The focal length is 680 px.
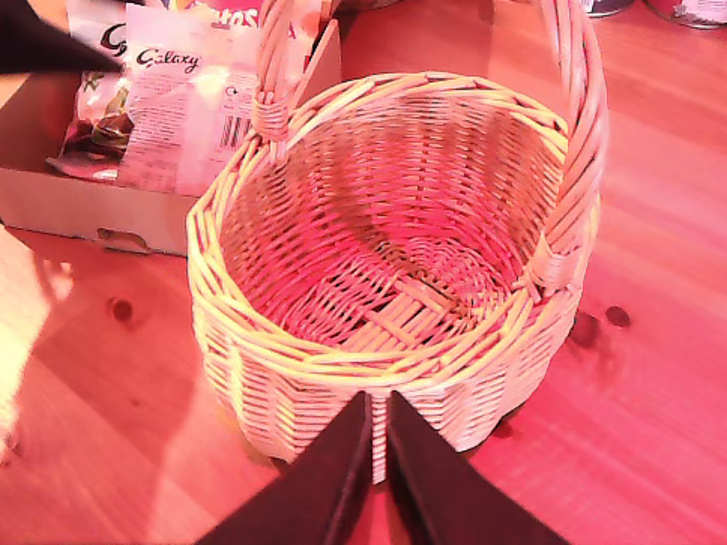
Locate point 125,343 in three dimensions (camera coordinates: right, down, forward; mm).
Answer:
(-147, 44, 421)

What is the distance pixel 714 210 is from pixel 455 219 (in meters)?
0.184

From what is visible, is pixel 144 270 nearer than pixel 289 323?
No

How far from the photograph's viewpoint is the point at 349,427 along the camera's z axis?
11.2cm

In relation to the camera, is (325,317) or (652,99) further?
(652,99)

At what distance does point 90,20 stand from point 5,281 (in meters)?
0.198

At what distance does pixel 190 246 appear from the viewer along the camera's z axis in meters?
0.308

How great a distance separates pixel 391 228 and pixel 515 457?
0.534 feet

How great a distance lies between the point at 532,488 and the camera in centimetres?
35.4

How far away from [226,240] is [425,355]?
0.398ft

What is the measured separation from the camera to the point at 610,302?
1.392 feet

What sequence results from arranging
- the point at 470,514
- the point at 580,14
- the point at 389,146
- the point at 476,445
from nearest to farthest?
the point at 470,514
the point at 580,14
the point at 476,445
the point at 389,146

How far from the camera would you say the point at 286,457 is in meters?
0.330

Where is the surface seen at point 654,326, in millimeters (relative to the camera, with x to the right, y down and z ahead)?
(176, 33, 412)

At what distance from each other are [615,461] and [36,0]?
65.8 centimetres

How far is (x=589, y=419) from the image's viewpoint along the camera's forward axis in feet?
1.234

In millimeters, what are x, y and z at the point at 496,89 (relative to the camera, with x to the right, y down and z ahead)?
(74, -102, 378)

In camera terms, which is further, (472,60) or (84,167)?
(472,60)

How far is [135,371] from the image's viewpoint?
408 mm

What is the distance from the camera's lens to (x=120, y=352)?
41.7cm

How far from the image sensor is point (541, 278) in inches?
11.03

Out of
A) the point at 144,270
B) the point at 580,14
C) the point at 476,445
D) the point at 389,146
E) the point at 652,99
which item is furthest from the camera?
the point at 652,99

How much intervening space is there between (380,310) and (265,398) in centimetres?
13.7
